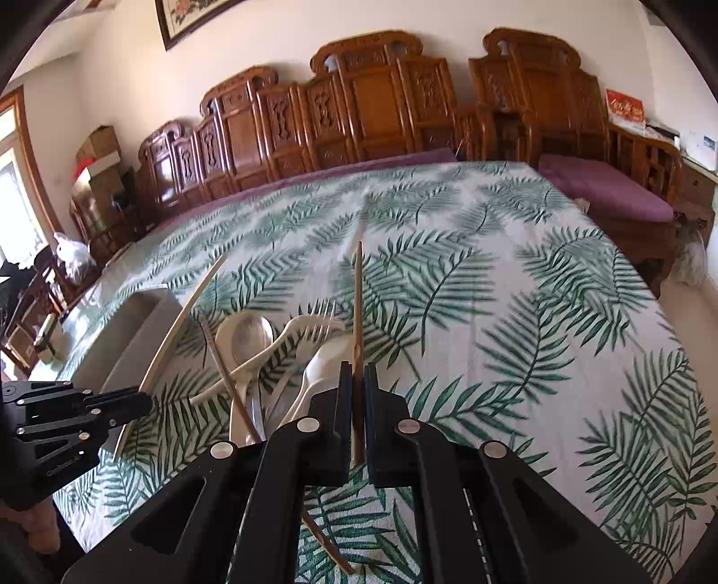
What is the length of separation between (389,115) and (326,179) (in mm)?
690

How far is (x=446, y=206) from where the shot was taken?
37.5cm

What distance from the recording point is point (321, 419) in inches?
3.30

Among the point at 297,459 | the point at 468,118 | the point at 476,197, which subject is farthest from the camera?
the point at 468,118

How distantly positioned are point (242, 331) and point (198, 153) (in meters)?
1.61

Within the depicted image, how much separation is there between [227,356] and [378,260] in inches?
7.37

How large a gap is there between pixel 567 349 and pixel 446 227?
0.22m

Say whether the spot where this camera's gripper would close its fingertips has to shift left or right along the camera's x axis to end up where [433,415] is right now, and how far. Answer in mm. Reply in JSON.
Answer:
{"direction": "right", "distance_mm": 48}

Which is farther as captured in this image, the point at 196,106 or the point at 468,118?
the point at 196,106

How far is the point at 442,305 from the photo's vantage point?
0.23 meters

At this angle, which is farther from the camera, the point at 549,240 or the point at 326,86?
the point at 326,86

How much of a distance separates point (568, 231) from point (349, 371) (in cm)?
34.1

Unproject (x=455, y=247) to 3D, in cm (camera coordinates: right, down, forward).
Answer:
(11.1, -6.3, 29.4)

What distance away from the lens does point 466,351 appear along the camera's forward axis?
0.19 meters

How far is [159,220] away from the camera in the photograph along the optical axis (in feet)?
5.07

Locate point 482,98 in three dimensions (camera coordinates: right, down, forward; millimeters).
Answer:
(541, -887, 864)

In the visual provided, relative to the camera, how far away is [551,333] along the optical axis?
18.2 centimetres

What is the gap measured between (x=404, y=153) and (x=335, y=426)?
4.053 feet

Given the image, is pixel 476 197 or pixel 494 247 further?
pixel 476 197

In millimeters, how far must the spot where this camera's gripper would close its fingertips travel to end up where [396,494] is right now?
76

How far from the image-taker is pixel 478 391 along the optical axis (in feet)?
0.55

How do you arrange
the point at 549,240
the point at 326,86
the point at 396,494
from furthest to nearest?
the point at 326,86 > the point at 549,240 > the point at 396,494

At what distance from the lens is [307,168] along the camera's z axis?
3.950ft

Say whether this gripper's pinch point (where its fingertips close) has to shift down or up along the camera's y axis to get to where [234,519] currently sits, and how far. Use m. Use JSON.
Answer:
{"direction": "down", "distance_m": 0.020}

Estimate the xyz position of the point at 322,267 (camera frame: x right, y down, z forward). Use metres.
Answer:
(-0.041, -0.042, 0.321)

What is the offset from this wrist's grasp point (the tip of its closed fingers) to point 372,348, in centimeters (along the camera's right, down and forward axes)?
(1.1, -0.1, 8.6)

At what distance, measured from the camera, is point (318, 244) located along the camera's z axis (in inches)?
14.52
